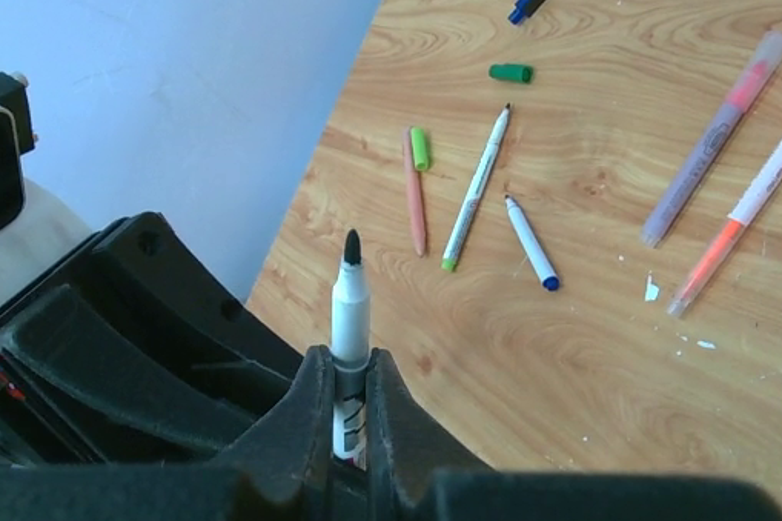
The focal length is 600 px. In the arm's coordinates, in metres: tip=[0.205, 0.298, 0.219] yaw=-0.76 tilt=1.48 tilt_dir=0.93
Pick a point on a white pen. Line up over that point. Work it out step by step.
White pen: pixel (535, 254)
Spot straight below the gripper: (716, 485)
Error right in the image ≈ -0.061 m
Error up in the image ≈ 0.153 m
Image right, in the arm's axes = (cos(yaw), sin(yaw)) = (cos(-0.76), sin(-0.76)) = (0.725, -0.689)
Image up, in the arm's axes = (-sin(yaw), cos(yaw)) = (0.689, 0.725)
Move = error right * image right + error up * image up = -0.061 * (0.725, -0.689) + 0.153 * (0.689, 0.725) = (0.061, 0.153) m
New position = tip + move = (0.205, 0.298) + (0.061, 0.153) = (0.266, 0.451) m
Length of the move = sqrt(0.061^2 + 0.153^2) = 0.165 m
Lined up before moving (within 0.02 m)? 0.165 >= 0.02, so no
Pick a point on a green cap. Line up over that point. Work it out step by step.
Green cap: pixel (507, 71)
Spot straight below the gripper: (716, 485)
Error right in the image ≈ -0.052 m
Error up in the image ≈ 0.315 m
Image right, in the arm's axes = (cos(yaw), sin(yaw)) = (cos(-0.76), sin(-0.76)) = (0.725, -0.689)
Image up, in the arm's axes = (-sin(yaw), cos(yaw)) = (0.689, 0.725)
Move = error right * image right + error up * image up = -0.052 * (0.725, -0.689) + 0.315 * (0.689, 0.725) = (0.179, 0.264) m
New position = tip + move = (0.205, 0.298) + (0.179, 0.264) = (0.384, 0.562) m
Length of the move = sqrt(0.179^2 + 0.264^2) = 0.319 m
Lined up before moving (within 0.02 m)? 0.319 >= 0.02, so no
